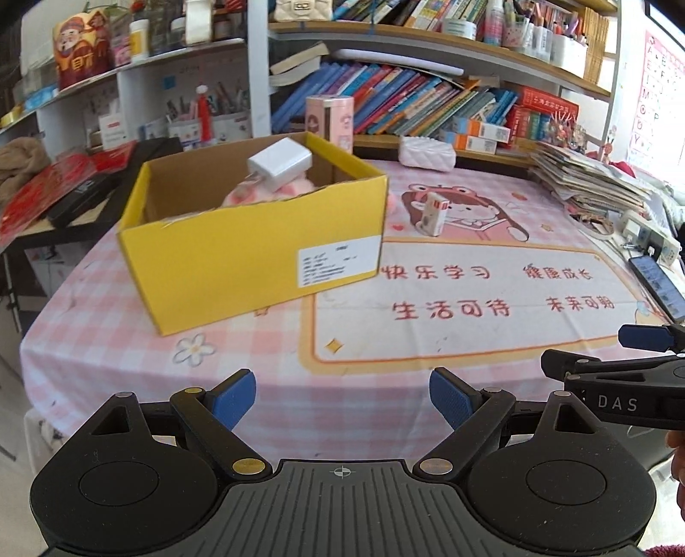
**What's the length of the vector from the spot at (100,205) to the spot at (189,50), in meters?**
Just about 0.425 m.

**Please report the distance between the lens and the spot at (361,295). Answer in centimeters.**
The depth is 32.6 cm.

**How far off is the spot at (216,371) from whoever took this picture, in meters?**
The spot at (216,371) sits about 0.247 m away.

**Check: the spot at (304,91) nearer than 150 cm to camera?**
Yes.

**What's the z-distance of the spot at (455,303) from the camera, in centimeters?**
It's roughly 32.2 cm from the lens.

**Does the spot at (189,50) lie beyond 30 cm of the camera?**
Yes.

